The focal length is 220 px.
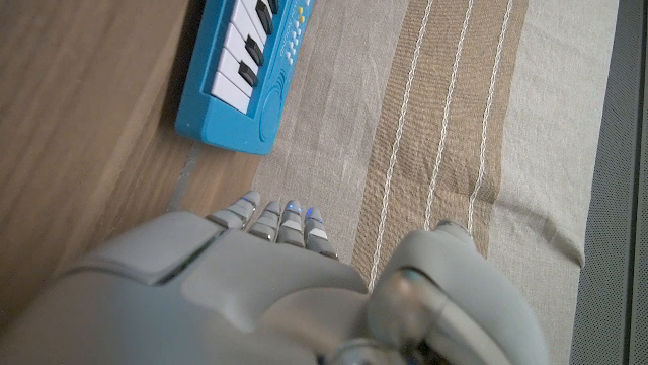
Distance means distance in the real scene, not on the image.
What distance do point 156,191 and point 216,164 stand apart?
0.336 feet

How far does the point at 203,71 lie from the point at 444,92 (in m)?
0.574

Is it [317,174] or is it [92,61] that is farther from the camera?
[317,174]

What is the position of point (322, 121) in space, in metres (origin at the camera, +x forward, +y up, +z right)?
(0.519, 0.148, -0.013)

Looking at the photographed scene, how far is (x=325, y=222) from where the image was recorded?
1.613 feet

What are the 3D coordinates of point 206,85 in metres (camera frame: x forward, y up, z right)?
(0.161, 0.069, -0.087)

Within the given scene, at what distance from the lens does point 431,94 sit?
0.557 m

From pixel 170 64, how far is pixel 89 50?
0.055 meters

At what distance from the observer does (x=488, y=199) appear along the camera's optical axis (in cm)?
54.3

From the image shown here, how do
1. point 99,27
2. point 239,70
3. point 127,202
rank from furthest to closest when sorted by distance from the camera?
point 239,70 > point 127,202 > point 99,27

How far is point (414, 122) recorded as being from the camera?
54.0 cm

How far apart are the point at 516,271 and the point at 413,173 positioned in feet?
1.077

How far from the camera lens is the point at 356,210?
504 mm

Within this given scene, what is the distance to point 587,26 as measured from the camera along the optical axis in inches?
25.10

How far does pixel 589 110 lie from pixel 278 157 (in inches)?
32.96

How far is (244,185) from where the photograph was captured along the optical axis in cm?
42.6

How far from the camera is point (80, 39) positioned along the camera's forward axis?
101 millimetres

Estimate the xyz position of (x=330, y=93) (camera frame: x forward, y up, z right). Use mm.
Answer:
(528, 210, 6)

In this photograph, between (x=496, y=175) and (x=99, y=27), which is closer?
(x=99, y=27)

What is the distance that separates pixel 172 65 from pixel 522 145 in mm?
733

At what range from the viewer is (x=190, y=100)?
16.0cm

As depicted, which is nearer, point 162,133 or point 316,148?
point 162,133

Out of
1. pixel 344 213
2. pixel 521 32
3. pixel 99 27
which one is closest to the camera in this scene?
pixel 99 27
